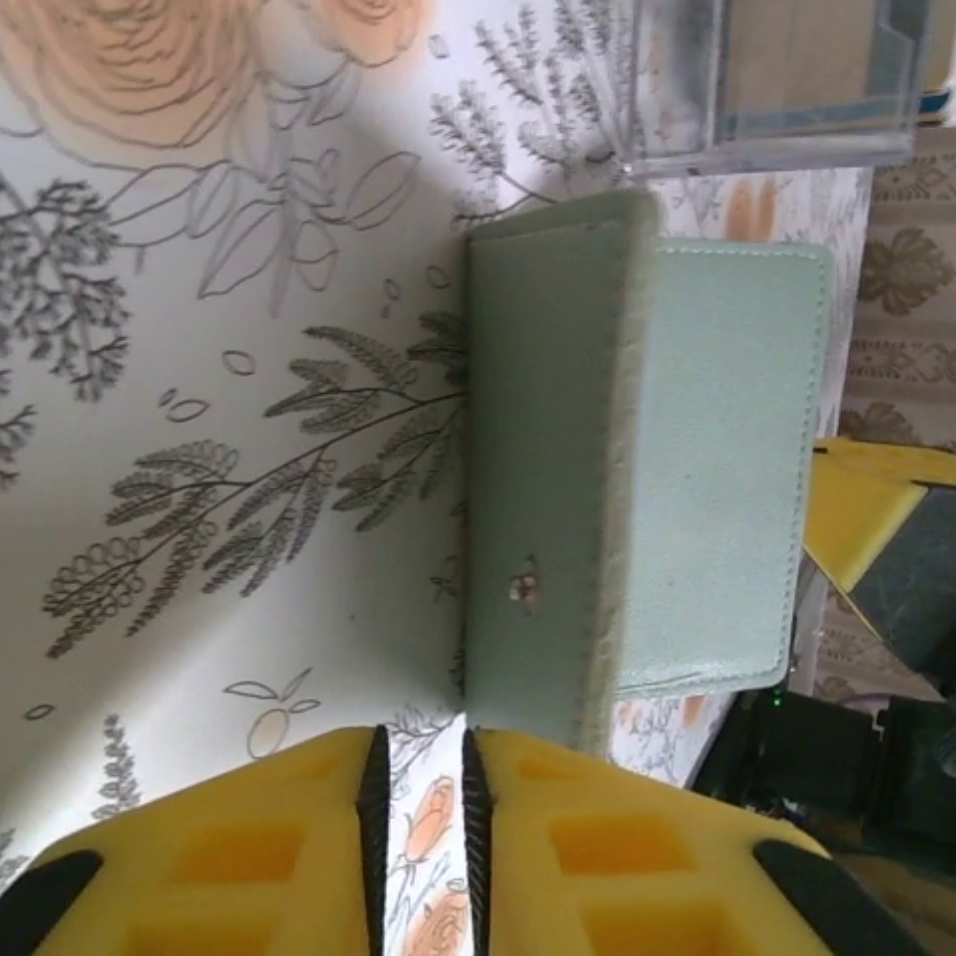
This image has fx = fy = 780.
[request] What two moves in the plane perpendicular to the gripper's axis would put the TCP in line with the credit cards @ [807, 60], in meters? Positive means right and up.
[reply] (0.092, 0.082)
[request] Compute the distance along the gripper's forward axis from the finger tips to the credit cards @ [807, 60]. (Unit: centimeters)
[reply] 13.9
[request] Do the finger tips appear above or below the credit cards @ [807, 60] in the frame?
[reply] below
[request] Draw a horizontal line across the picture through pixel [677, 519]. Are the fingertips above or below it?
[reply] below
